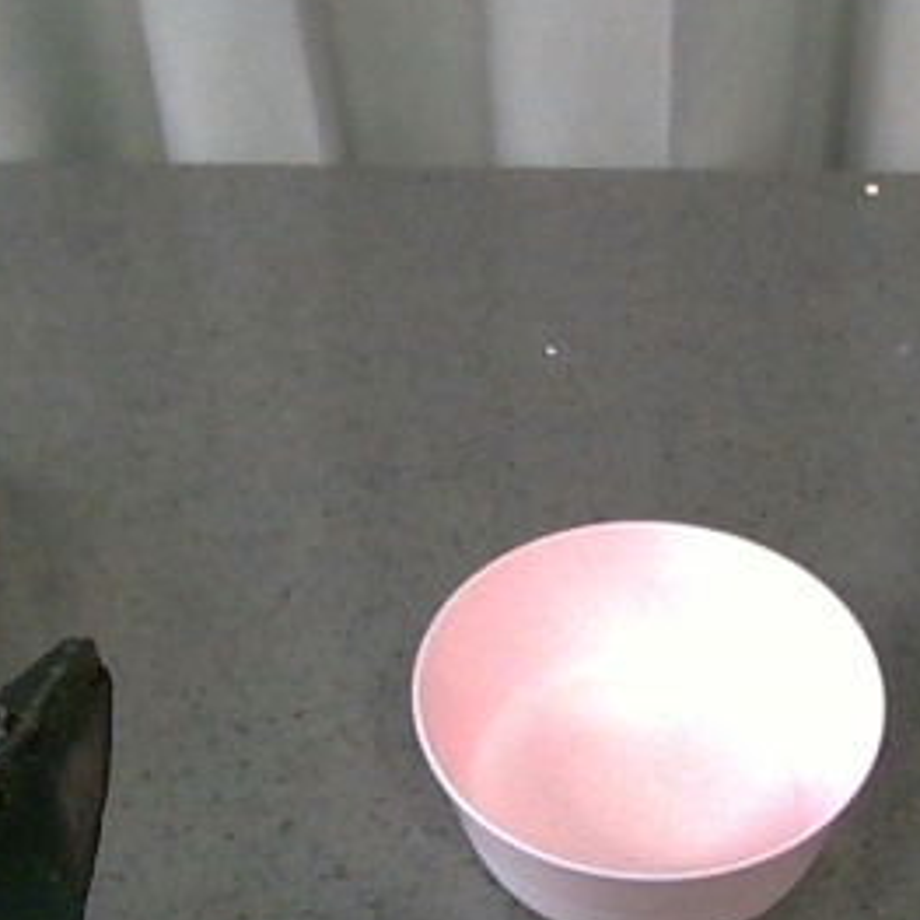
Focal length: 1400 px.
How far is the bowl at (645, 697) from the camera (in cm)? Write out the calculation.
True size ~ 12.1 cm
Opposite edges: (563, 533), (754, 914)
Apparent size = sqrt((754 - 563)**2 + (914 - 533)**2) = 426 px
Depth = focal length * true size / apparent size = 1400 * 12.1 / 426 = 39.8 cm
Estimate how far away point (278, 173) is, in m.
0.732
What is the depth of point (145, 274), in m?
0.635
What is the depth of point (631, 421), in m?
0.538
